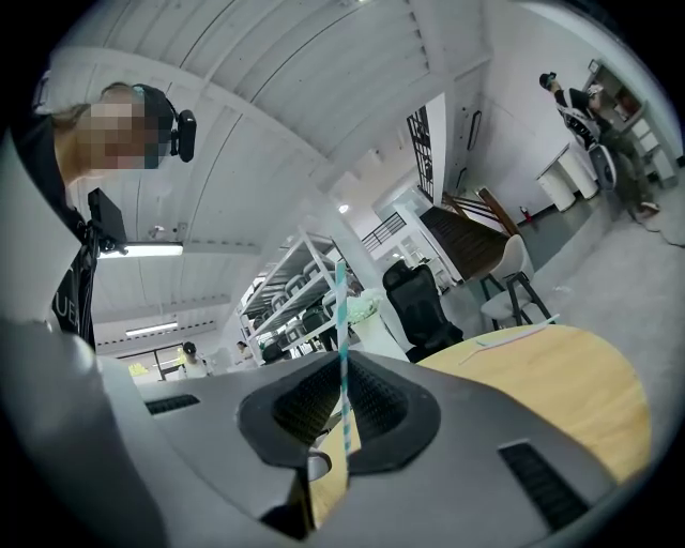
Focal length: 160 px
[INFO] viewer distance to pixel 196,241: 186.4 cm.
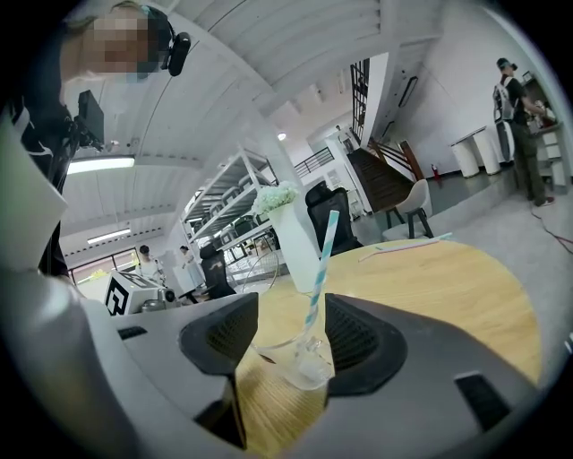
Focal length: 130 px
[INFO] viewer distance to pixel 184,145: 178.6 cm.
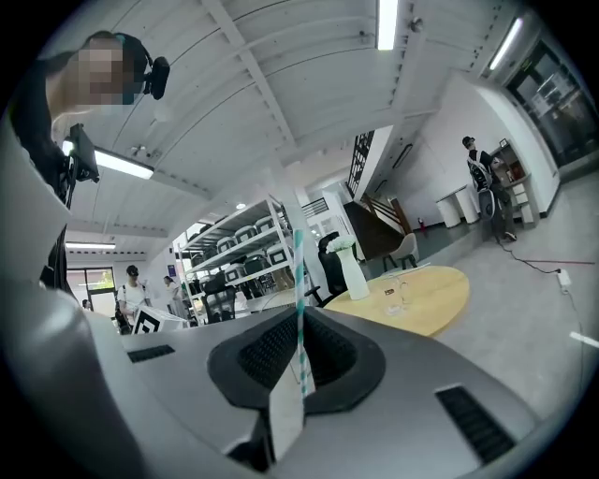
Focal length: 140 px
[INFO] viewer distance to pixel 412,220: 441.5 cm.
